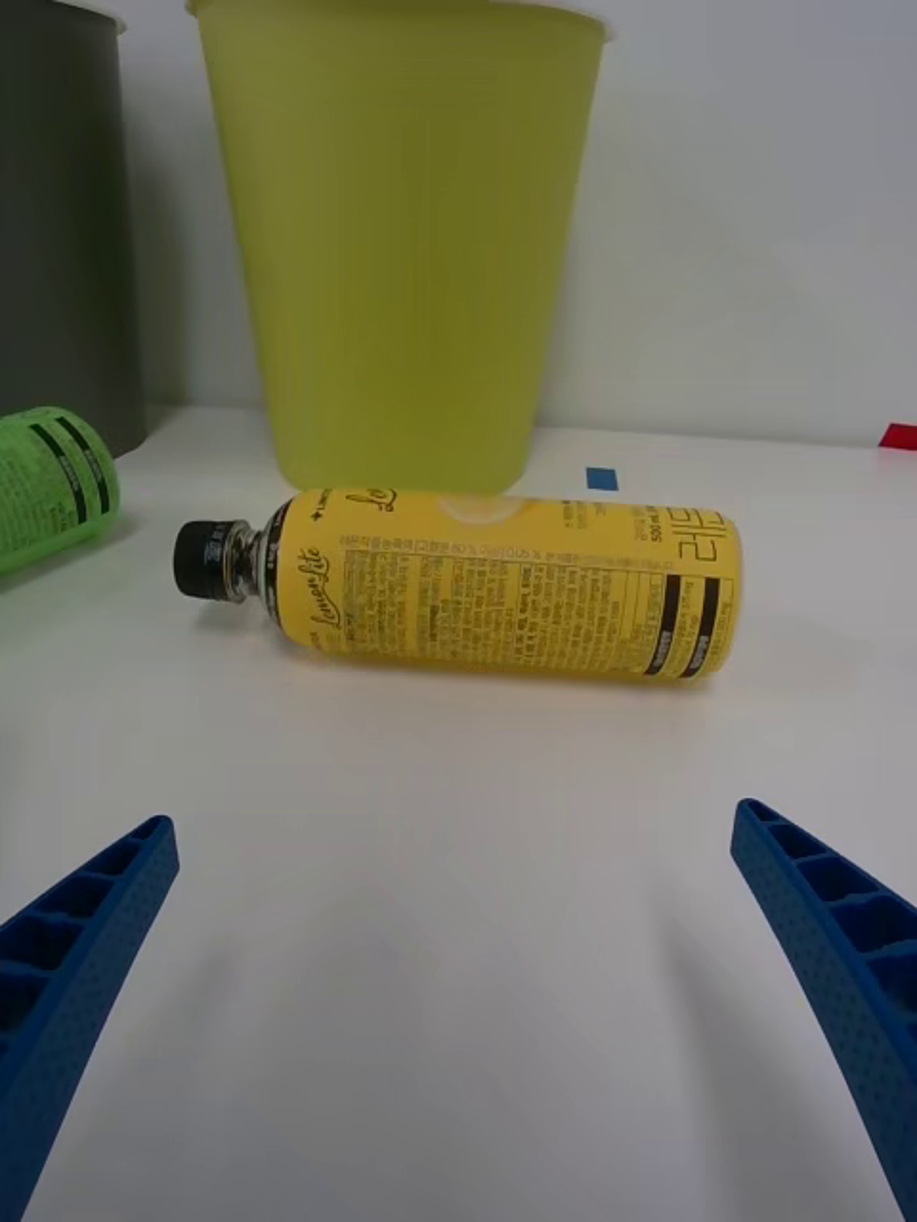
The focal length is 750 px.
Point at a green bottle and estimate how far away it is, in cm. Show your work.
Location: (50, 482)
Opposite edges: (60, 409), (60, 552)
Apparent size = 552 - 409 = 143 px
Actual size ≈ 6.6 cm
Depth = focal length · actual size / apparent size = 750 · 6.6 / 143 = 34.6 cm
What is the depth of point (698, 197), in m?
0.478
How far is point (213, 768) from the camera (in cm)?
24.2
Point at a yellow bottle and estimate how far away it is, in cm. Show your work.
Location: (501, 585)
Opposite edges: (175, 568), (740, 599)
Apparent size = √((740 - 175)² + (599 - 568)²) = 566 px
Actual size ≈ 20.4 cm
Depth = focal length · actual size / apparent size = 750 · 20.4 / 566 = 27.0 cm
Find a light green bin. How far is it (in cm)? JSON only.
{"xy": [407, 241], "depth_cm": 34.4}
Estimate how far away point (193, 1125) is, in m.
0.154
